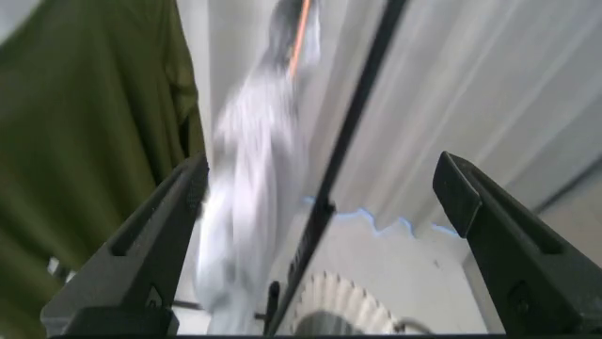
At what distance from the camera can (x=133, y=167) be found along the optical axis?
0.48m

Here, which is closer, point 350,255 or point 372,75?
point 372,75

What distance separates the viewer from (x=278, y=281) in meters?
1.10

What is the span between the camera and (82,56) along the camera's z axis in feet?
1.17

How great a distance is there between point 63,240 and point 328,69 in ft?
2.42

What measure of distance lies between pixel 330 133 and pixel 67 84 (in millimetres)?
825

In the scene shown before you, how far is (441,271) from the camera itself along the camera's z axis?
1.31m

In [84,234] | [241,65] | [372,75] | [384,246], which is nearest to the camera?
[372,75]

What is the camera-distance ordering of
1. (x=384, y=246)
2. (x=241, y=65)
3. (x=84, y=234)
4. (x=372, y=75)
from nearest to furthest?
(x=372, y=75) < (x=84, y=234) < (x=241, y=65) < (x=384, y=246)

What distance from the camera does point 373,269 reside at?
123.8 centimetres

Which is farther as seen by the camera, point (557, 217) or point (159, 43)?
point (557, 217)

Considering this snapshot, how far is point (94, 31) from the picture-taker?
353 millimetres

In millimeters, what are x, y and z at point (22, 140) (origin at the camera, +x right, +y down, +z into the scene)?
(-329, -33, 357)

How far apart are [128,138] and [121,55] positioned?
122 millimetres

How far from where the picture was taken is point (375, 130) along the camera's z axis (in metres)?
1.07

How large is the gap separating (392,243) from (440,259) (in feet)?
0.75

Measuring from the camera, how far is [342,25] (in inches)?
30.03

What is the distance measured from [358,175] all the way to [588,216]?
77.7cm

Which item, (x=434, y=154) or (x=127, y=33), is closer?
(x=127, y=33)

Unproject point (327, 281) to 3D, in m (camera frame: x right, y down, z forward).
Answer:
(0.075, 0.277, 0.743)

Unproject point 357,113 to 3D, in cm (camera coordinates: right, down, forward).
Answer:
(7.7, -7.0, 38.6)

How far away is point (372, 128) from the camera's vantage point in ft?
3.48

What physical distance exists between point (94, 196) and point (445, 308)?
126.4cm
